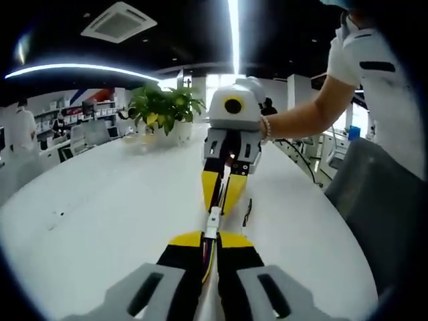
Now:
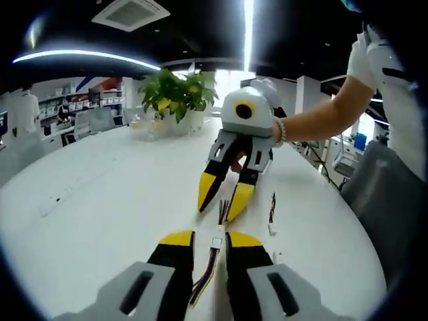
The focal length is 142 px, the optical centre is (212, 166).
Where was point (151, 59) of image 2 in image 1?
[141, 68]
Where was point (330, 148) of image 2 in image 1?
[324, 144]
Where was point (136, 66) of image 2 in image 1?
[127, 76]
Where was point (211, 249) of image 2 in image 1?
hidden
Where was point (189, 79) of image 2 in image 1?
[175, 92]
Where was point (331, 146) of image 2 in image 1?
[325, 142]
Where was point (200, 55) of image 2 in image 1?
[190, 61]
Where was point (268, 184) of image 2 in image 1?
[250, 189]
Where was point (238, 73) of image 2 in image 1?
[228, 76]
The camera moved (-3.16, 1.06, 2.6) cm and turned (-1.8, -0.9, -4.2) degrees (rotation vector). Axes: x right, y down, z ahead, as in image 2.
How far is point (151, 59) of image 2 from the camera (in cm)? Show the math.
Same point in image 1: (141, 68)
Lens distortion: too large to triangulate
Depth ≈ 360.0 cm
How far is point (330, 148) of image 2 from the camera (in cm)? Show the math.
Same point in image 1: (324, 144)
Lens distortion: too large to triangulate
Depth ≈ 221.4 cm
